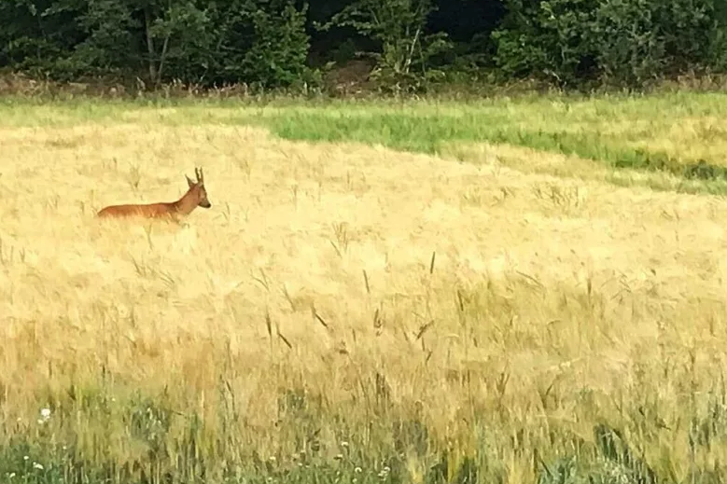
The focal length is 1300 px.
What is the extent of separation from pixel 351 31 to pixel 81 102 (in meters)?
14.0

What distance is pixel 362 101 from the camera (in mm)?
40001

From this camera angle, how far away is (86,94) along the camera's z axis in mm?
45584

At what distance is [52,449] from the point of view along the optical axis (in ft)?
19.9

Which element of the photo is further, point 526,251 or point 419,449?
point 526,251

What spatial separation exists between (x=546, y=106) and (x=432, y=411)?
27112 millimetres

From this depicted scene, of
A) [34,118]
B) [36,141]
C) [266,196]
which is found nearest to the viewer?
[266,196]

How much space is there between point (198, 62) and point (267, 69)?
2.48 metres

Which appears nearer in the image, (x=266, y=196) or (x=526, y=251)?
(x=526, y=251)

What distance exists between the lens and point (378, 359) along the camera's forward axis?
698 cm

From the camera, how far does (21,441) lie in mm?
6203

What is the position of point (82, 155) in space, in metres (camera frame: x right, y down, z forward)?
(-4.87, -1.50, 22.78)

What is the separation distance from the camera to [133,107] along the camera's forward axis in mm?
37512

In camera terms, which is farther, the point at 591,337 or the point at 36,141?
the point at 36,141

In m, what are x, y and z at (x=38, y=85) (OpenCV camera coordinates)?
(-11.58, -5.58, 46.97)

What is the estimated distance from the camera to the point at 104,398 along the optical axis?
6596mm

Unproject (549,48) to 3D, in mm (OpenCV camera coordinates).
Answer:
(6430, -6704, 45137)

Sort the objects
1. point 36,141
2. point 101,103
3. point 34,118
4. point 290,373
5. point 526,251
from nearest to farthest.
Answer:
point 290,373 < point 526,251 < point 36,141 < point 34,118 < point 101,103

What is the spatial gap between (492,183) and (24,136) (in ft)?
37.6

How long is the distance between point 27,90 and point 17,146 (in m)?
23.3

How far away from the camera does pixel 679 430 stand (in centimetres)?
547

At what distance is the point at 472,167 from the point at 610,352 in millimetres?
13823

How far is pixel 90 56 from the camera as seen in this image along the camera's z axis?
153 ft
